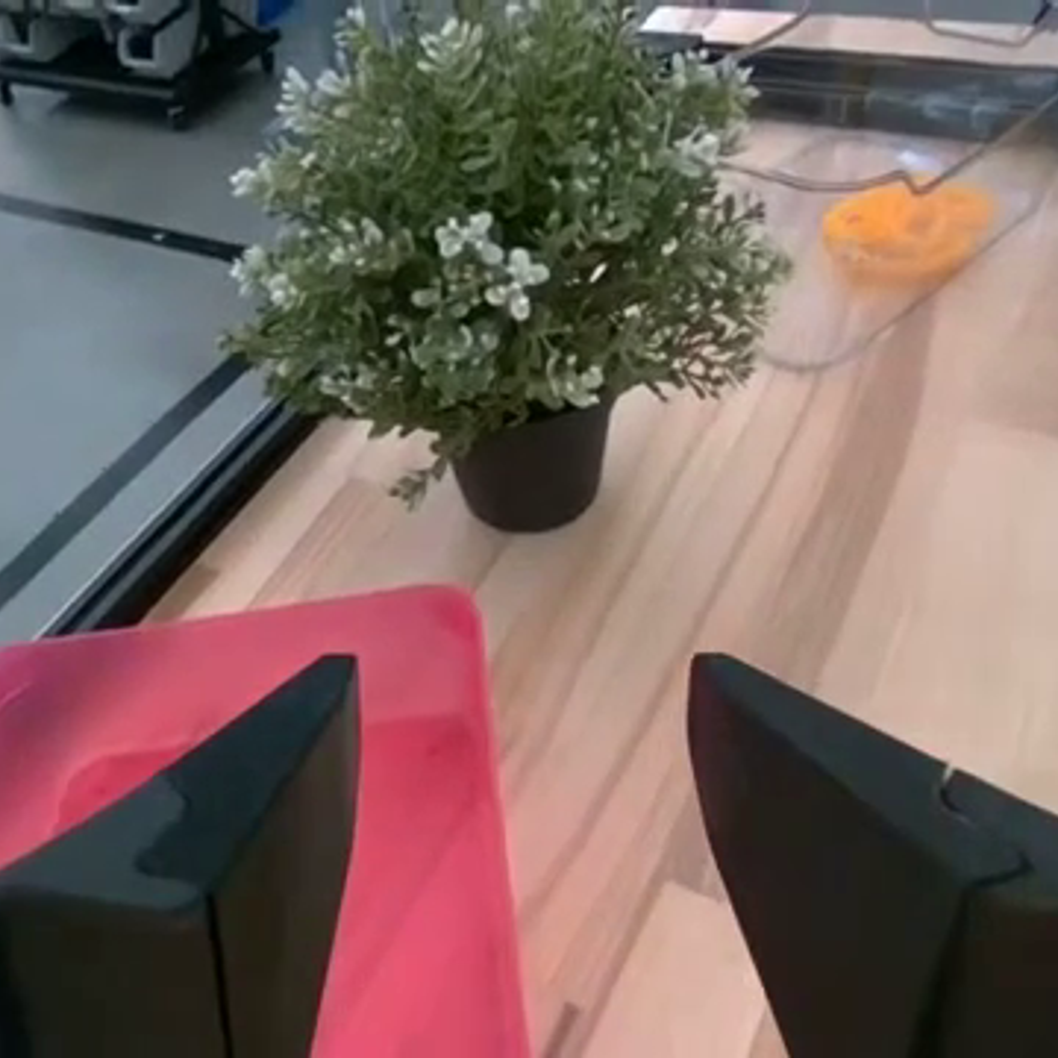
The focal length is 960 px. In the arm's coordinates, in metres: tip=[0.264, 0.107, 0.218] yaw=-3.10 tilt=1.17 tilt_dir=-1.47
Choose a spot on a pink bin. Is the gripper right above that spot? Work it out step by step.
Pink bin: pixel (412, 809)
Spot straight below the gripper: below the image
Error right in the image ≈ -0.054 m
Error up in the image ≈ 0.125 m
Image right, in the arm's axes = (cos(yaw), sin(yaw)) = (cos(-3.10), sin(-3.10)) = (-0.999, -0.042)
Image up, in the arm's axes = (-sin(yaw), cos(yaw)) = (0.042, -0.999)
Move = error right × image right + error up × image up = -0.054 × (-0.999, -0.042) + 0.125 × (0.042, -0.999) = (0.059, -0.123) m
New position = tip + move = (0.264, 0.107) + (0.059, -0.123) = (0.323, -0.016) m
Length of the move = √(0.059² + (-0.123)²) = 0.136 m
Lined up (within 0.02 m)? 0.136 ≥ 0.02, so no
